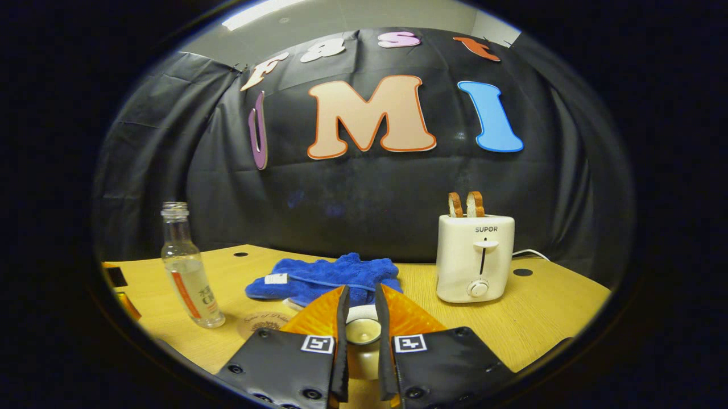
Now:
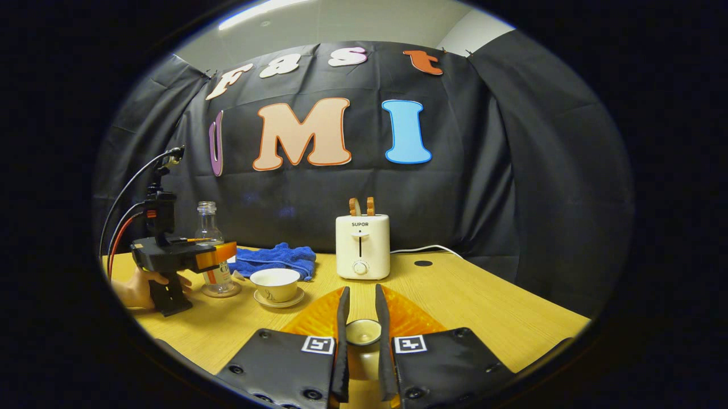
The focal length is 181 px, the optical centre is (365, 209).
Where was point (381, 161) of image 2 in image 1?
[471, 147]
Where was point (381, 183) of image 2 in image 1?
[474, 175]
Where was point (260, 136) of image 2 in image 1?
[314, 118]
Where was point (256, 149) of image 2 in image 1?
[311, 134]
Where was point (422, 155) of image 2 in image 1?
[514, 143]
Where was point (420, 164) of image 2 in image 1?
[513, 153]
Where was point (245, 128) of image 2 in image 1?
[293, 111]
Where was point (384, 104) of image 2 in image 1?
[460, 85]
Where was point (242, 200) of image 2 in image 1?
[294, 197]
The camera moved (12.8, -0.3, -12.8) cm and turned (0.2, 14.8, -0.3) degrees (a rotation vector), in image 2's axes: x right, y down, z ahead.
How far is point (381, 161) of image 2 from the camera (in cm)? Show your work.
Match in image 1: (471, 147)
Lens distortion: too large to triangulate
Depth by eye ≈ 61.1 cm
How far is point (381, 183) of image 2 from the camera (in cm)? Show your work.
Match in image 1: (474, 175)
Lens distortion: too large to triangulate
Depth by eye ≈ 61.8 cm
